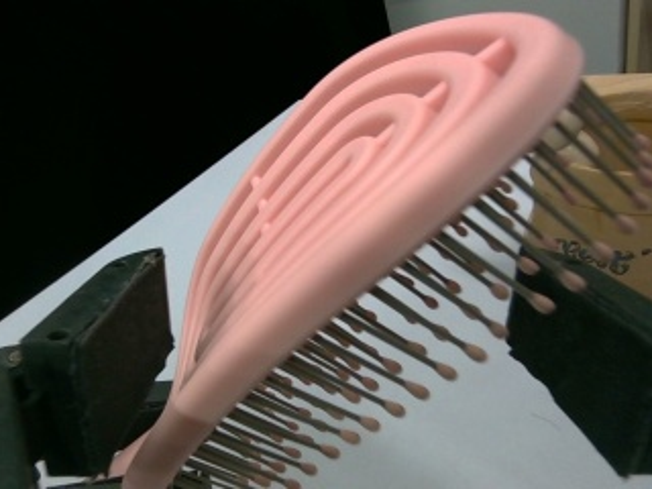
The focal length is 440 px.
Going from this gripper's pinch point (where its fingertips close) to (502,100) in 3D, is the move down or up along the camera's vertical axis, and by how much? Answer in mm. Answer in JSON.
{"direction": "up", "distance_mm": 20}

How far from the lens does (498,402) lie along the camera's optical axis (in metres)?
0.205

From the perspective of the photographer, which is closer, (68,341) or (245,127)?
(68,341)

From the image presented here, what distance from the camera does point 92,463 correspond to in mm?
79

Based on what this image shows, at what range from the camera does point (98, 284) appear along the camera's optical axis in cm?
9.3

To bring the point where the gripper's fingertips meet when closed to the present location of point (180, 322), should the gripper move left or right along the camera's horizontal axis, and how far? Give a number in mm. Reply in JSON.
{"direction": "left", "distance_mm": 112}

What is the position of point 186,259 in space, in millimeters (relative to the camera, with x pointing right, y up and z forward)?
(-125, -14, 389)

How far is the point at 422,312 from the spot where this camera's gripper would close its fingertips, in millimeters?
159

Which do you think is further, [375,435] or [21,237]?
[21,237]

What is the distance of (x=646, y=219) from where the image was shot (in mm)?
183

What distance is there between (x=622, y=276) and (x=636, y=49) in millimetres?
1337

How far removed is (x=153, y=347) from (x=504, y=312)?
194 millimetres

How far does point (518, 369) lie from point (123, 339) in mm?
186

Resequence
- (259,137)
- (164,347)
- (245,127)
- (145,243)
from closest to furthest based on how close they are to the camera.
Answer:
(164,347) → (145,243) → (259,137) → (245,127)

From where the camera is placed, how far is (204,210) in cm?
45.1

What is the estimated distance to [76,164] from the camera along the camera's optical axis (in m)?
1.067

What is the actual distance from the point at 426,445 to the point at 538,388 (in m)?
0.057

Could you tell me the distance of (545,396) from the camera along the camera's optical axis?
0.201 m

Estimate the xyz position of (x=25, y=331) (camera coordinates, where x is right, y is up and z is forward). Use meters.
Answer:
(-0.275, -0.079, 0.387)

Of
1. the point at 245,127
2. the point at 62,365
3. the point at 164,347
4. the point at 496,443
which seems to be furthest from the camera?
the point at 245,127

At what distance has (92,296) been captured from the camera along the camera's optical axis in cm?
8.9

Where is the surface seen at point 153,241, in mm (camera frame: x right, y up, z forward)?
(-174, 3, 438)

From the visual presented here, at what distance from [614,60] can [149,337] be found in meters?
1.518

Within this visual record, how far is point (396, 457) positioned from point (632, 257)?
0.134 m

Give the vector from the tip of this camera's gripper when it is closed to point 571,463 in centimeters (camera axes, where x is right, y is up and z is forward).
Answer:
(9.4, -7.9, 6.5)

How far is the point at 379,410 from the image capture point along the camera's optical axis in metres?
0.221
